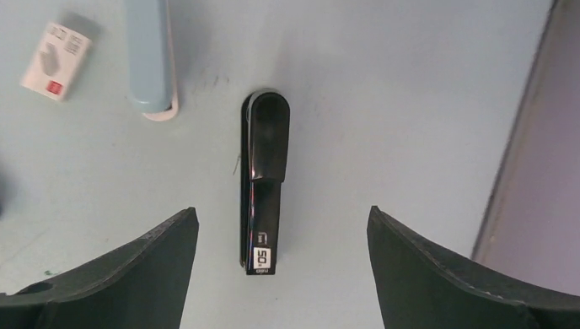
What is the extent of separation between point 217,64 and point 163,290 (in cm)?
24.5

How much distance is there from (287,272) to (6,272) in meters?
0.23

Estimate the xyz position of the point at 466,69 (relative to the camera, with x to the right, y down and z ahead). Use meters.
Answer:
(0.172, -0.092, 0.357)

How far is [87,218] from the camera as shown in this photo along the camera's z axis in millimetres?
299

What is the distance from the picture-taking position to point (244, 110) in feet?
1.04

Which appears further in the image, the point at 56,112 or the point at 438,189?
the point at 438,189

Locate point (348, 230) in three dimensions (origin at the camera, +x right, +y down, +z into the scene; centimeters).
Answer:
(5.5, 6.2, 33.8)

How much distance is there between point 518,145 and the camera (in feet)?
1.23

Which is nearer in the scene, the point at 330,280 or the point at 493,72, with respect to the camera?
the point at 330,280

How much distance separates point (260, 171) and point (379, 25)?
186 mm

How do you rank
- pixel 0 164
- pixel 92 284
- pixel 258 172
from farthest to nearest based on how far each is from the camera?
pixel 0 164 → pixel 258 172 → pixel 92 284

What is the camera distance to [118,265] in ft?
0.28

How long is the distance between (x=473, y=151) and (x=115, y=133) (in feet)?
1.09

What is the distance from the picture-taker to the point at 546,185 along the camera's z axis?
1.171 ft

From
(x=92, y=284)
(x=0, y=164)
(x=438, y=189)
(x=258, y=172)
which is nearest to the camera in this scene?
(x=92, y=284)

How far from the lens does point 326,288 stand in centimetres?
33.5

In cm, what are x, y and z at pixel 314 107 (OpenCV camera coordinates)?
(2.2, -5.1, 33.1)

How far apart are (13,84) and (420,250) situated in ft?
1.09

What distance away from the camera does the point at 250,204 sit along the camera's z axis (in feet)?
0.91

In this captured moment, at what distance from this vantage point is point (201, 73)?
1.029ft

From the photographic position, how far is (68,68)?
0.914 ft

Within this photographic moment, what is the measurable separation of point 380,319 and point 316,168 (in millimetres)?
158

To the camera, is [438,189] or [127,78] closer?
[127,78]
